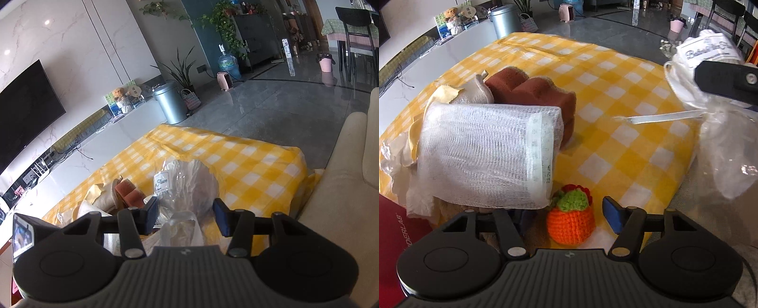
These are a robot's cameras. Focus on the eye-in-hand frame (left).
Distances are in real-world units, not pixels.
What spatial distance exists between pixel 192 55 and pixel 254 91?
1034mm

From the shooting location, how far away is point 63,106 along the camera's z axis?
148.1 centimetres

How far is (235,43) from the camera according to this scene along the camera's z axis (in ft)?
7.183

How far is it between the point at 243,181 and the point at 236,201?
45 millimetres

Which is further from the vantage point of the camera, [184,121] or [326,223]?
[184,121]

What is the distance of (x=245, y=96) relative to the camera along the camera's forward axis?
169.5cm

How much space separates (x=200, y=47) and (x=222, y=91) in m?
0.787

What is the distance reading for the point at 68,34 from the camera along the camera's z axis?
3.996ft

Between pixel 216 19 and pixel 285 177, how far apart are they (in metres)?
2.631

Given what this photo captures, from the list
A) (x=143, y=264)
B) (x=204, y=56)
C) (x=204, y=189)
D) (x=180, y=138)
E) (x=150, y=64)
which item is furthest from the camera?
(x=204, y=56)

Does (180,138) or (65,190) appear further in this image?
(65,190)

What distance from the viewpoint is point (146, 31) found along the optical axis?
5.607ft

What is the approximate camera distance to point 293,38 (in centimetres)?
302.0

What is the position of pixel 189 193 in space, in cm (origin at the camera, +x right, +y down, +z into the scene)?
(0.3, 2.5, 13.1)

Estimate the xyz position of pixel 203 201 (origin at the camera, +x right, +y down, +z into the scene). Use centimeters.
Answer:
(1.3, 3.2, 13.2)

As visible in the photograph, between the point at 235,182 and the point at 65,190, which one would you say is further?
the point at 65,190

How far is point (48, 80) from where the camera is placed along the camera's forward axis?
3.969 feet

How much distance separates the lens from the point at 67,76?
1.406 meters

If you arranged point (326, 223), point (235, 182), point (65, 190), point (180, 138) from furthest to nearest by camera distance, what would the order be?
point (65, 190) → point (180, 138) → point (235, 182) → point (326, 223)

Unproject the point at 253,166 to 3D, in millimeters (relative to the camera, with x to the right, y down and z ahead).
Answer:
(133, 13, 337)

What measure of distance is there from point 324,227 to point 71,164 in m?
1.859

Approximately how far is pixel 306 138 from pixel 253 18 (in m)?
2.553

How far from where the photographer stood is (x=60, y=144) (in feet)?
5.175
